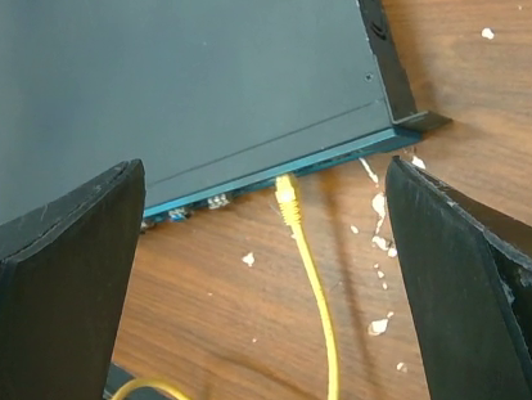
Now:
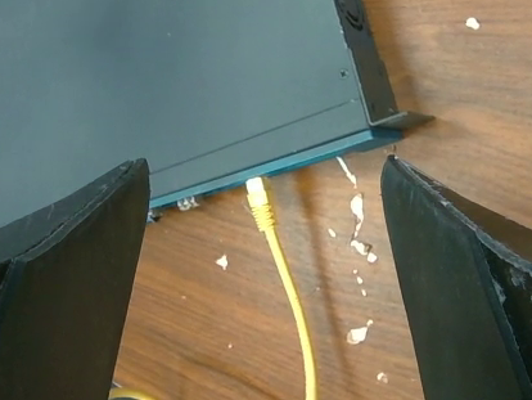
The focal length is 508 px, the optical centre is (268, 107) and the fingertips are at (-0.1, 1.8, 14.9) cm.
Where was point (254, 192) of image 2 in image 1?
[283, 188]
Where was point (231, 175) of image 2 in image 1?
[260, 172]
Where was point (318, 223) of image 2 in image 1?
[341, 220]
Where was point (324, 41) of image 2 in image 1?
[350, 47]
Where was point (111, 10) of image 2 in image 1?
[146, 22]
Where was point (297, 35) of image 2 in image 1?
[325, 42]
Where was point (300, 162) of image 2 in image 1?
[326, 159]
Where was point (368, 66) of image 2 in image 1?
[391, 71]
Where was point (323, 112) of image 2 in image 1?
[348, 112]
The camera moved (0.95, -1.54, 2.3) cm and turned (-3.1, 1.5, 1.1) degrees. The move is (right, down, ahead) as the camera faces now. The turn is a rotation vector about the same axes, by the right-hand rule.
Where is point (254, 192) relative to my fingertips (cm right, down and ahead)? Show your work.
Match in image 1: (283, 188)
Lens distortion: small
Corrected for the turn = (283, 188) rotated by (3.1, -1.5, -1.1) degrees = (271, 160)
Parallax in y = 160 - 192 = -32 px
Pixels from centre = 160 - 107 = 53 px
Depth = (focal length × move down - pixels from centre × move ahead) / parallax = (508 × (-1.54) - 53 × 2.3) / (-32) = (-782.32 - 121.9) / (-32) = -904.22 / (-32) = 28.3 cm
Right of the camera = (x - centre x) × depth / focal length = (254 - 268) × 28.3 / 508 = -0.8 cm
Down from the camera = (y - centre y) × depth / focal length = (192 - 107) × 28.3 / 508 = 4.7 cm
Offset = (right, down, depth) - fingertips = (-0.8, 4.7, 28.3) - (-0.1, 1.8, 14.9) = (-0.7, 2.9, 13.4) cm
Between the fingers? no
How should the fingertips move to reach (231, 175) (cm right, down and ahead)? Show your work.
Match in image 1: (260, 172)
Lens distortion: small
Corrected for the turn = (260, 172) rotated by (3.1, -1.5, -1.1) degrees = (248, 145)
Parallax in y = 145 - 175 = -30 px
Pixels from centre = 145 - 107 = 38 px
Depth = (focal length × move down - pixels from centre × move ahead) / parallax = (508 × (-1.54) - 38 × 2.3) / (-30) = (-782.32 - 87.4) / (-30) = -869.72 / (-30) = 29.0 cm
Right of the camera = (x - centre x) × depth / focal length = (231 - 268) × 29.0 / 508 = -2.1 cm
Down from the camera = (y - centre y) × depth / focal length = (175 - 107) × 29.0 / 508 = 3.9 cm
Offset = (right, down, depth) - fingertips = (-2.1, 3.9, 29.0) - (-0.1, 1.8, 14.9) = (-2.0, 2.1, 14.1) cm
Between the fingers? no
